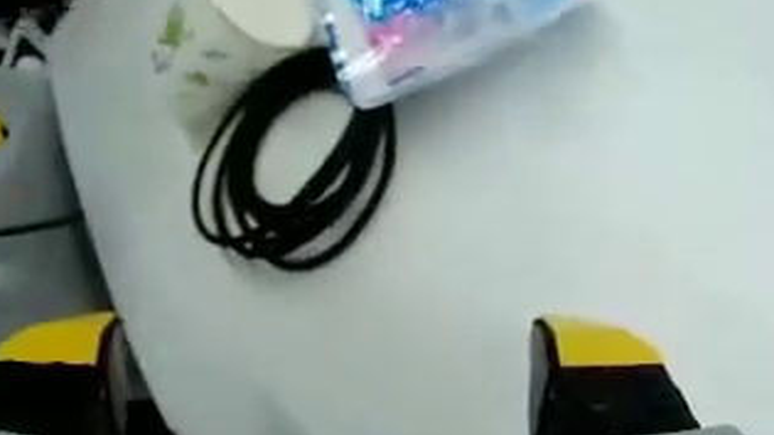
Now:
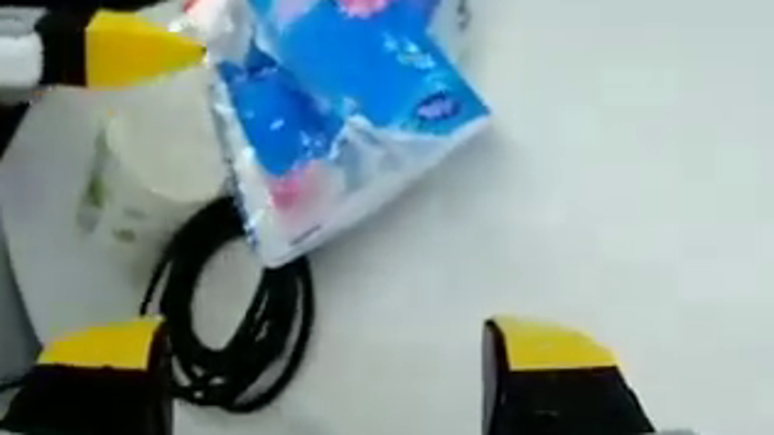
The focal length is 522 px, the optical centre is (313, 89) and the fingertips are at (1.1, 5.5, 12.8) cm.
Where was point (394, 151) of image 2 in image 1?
[507, 1]
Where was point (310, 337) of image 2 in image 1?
[387, 192]
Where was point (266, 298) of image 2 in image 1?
[347, 146]
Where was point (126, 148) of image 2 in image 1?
out of view
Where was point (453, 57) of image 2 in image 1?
out of view
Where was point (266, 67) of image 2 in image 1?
out of view
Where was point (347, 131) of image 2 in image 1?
out of view
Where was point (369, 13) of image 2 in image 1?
out of view
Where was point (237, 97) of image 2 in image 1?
out of view
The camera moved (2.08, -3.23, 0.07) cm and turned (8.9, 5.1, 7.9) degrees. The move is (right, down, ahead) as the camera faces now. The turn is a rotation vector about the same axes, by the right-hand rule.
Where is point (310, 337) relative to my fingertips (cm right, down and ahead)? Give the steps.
In image 1: (387, 192)
Lens distortion: too large to triangulate
Depth: about 20.3 cm
Right of the camera: about -0.1 cm
Down from the camera: about 10.5 cm
Offset = (right, down, depth) - fingertips = (-0.1, 10.5, 20.3) - (1.1, 5.5, 12.8) = (-1.2, 5.0, 7.5) cm
If I closed now, would that point be between the fingertips? no
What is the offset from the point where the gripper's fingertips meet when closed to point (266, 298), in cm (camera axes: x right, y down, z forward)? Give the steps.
In image 1: (347, 146)
Lens distortion: too large to triangulate
Depth: about 20.1 cm
Right of the camera: about -1.9 cm
Down from the camera: about 8.6 cm
Offset = (right, down, depth) - fingertips = (-1.9, 8.6, 20.1) - (1.1, 5.5, 12.8) = (-3.0, 3.1, 7.3) cm
If I closed now, would that point be between the fingertips? no
